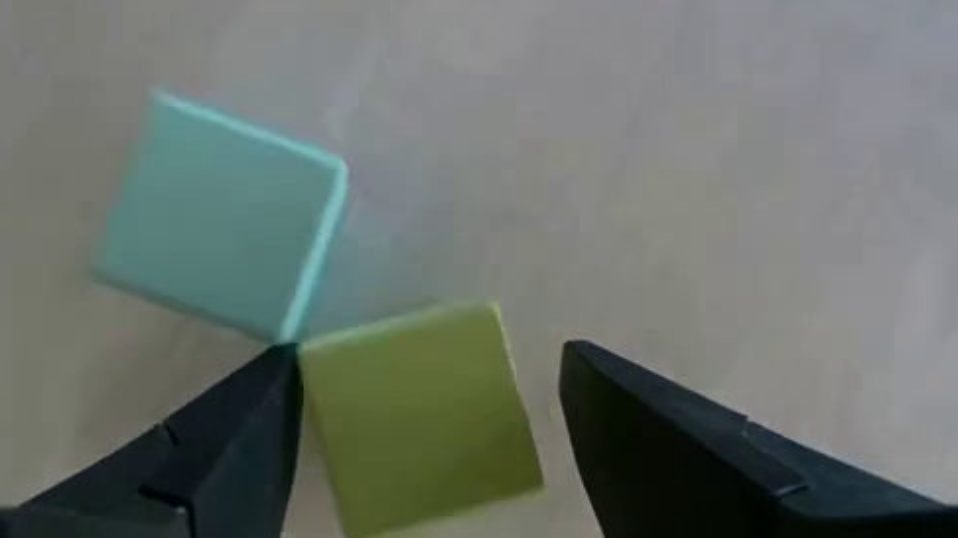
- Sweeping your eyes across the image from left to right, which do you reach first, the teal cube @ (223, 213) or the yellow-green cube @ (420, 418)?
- The teal cube.
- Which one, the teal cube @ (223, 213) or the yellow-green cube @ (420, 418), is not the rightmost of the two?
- The teal cube.
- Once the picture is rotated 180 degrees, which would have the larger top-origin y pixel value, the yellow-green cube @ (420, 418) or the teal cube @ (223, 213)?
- The teal cube.
